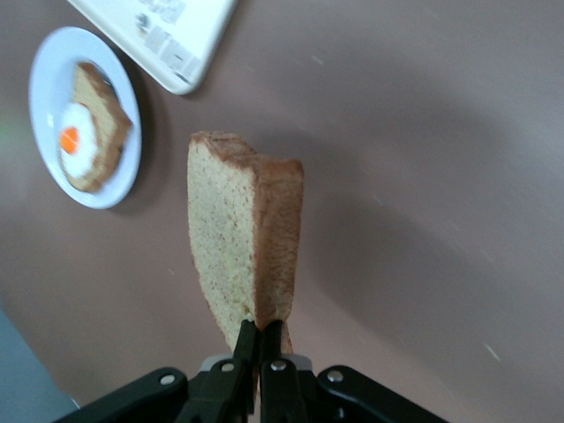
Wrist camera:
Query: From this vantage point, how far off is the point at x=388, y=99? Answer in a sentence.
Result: In camera coordinates, the point at x=388, y=99 has a depth of 28.0 centimeters.
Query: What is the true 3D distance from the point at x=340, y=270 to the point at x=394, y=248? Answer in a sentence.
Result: Going straight from the point at x=340, y=270 to the point at x=394, y=248 covers 5.8 centimeters.
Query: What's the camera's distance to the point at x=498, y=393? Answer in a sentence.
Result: Along the camera's viewing axis, the point at x=498, y=393 is 28.7 centimeters out.
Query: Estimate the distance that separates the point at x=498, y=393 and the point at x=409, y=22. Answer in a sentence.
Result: Going straight from the point at x=498, y=393 to the point at x=409, y=22 covers 31.3 centimeters.
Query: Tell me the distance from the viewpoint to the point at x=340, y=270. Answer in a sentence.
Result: Along the camera's viewing axis, the point at x=340, y=270 is 33.6 centimeters out.
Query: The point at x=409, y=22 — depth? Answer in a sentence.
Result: From the viewpoint of this photo, the point at x=409, y=22 is 26.1 centimeters away.
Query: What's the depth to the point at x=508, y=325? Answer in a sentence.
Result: Looking through the camera, the point at x=508, y=325 is about 27.2 centimeters away.
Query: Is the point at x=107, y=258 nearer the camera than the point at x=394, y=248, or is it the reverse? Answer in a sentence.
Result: Of the point at x=107, y=258 and the point at x=394, y=248, the camera is closer to the point at x=394, y=248.
